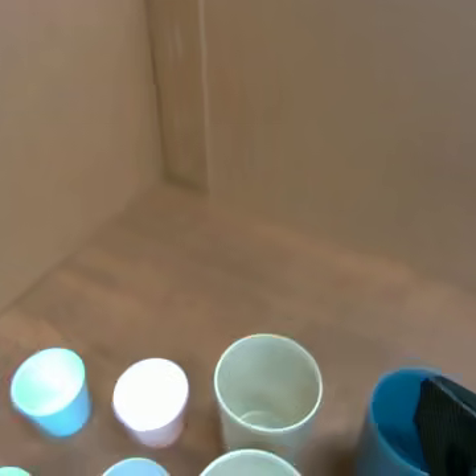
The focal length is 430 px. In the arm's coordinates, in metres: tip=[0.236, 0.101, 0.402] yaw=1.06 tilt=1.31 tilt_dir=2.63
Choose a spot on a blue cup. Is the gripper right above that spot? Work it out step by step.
Blue cup: at (389, 454)
Spot straight below the gripper: below the image
Error right in the image ≈ 0.137 m
Error up in the image ≈ 0.087 m
Image right, in the arm's axes = (cos(yaw), sin(yaw)) = (cos(1.06), sin(1.06)) = (0.489, 0.872)
Image up, in the arm's axes = (-sin(yaw), cos(yaw)) = (-0.872, 0.489)
Move = error right × image right + error up × image up = 0.137 × (0.489, 0.872) + 0.087 × (-0.872, 0.489) = (-0.009, 0.162) m
Goal = tip + move = (0.236, 0.101) + (-0.009, 0.162) = (0.227, 0.263) m
Distance to move = √((-0.009)² + 0.162²) = 0.162 m
Lined up (within 0.02 m)? 0.162 ≥ 0.02, so no
